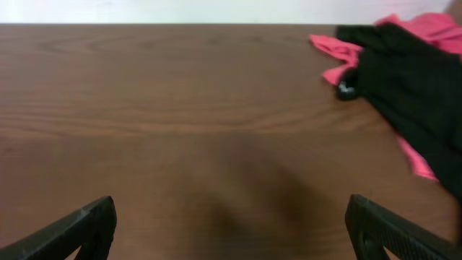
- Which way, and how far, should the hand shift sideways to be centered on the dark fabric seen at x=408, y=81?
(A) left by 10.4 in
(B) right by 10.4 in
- (B) right by 10.4 in
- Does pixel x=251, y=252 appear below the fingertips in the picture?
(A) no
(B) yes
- (B) yes
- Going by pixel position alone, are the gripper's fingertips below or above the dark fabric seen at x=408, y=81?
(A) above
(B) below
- (B) below
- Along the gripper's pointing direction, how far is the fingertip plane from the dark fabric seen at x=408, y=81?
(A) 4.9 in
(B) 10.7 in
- (B) 10.7 in
